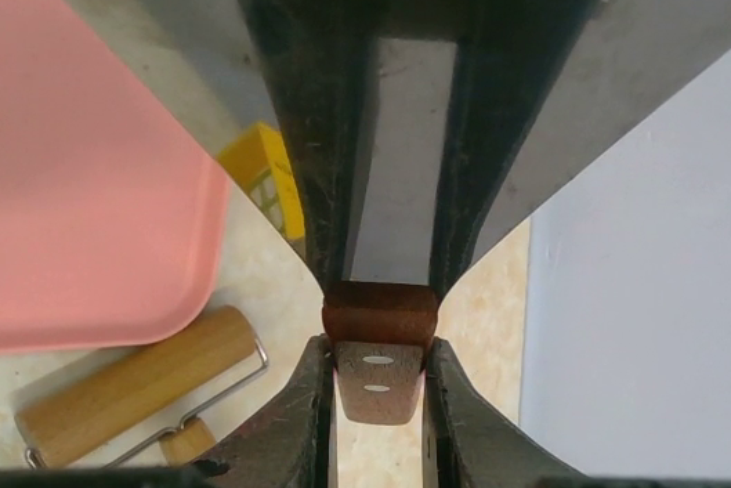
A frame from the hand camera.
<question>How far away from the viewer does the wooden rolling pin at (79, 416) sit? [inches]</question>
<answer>About 9.9 inches.</answer>
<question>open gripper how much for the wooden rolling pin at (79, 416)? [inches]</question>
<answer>About 1.1 inches.</answer>
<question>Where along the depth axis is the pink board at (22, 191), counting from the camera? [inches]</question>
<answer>About 9.2 inches.</answer>
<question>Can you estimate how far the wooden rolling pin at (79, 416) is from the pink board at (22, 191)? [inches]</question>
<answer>About 3.8 inches.</answer>
